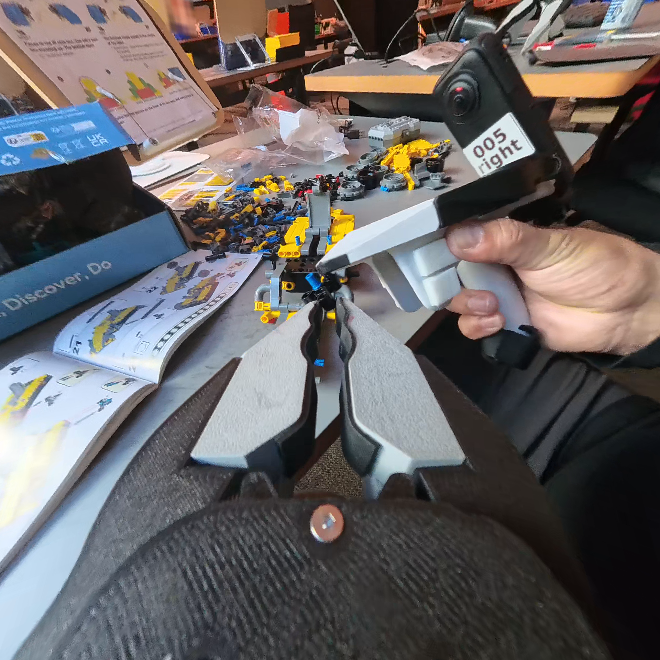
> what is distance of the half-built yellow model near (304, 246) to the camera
275 mm
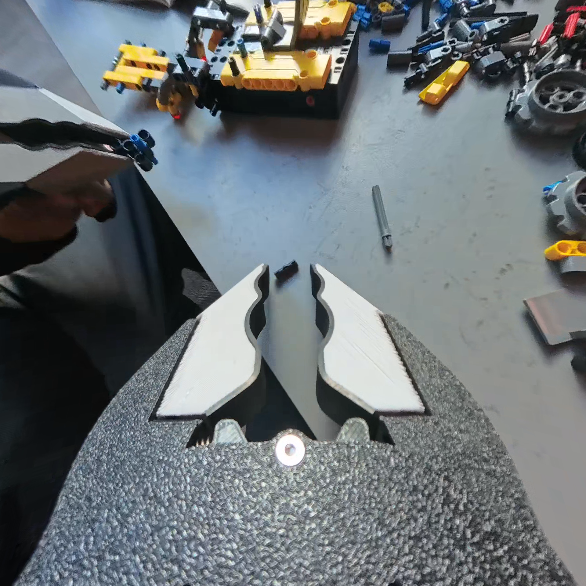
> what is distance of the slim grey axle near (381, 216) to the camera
150 mm
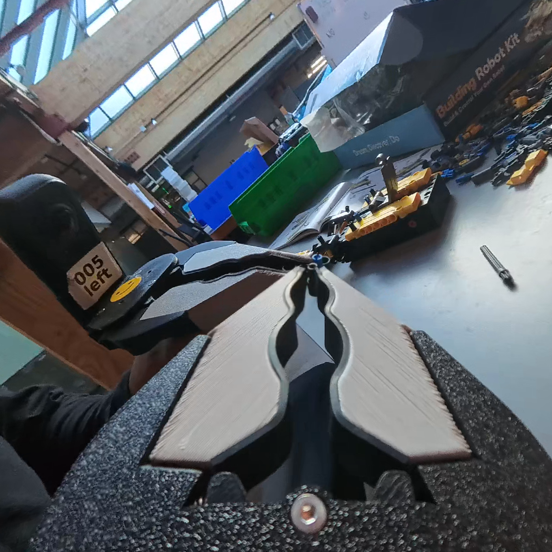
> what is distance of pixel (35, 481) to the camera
274 mm
